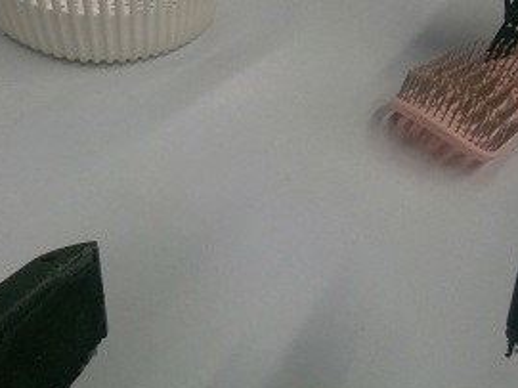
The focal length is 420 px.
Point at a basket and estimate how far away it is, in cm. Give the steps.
Position in the image: (88, 31)
Edge pixels: (4, 31), (201, 31)
Size in the image = 201 - 4 = 197 px
Physical size ~ 11.6 cm
Distance = focal length * physical size / size in the image = 420 * 11.6 / 197 = 24.7 cm
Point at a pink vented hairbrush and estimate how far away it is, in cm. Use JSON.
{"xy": [467, 100], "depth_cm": 26.7}
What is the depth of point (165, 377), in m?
0.148
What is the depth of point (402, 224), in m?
0.216
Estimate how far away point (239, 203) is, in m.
0.205
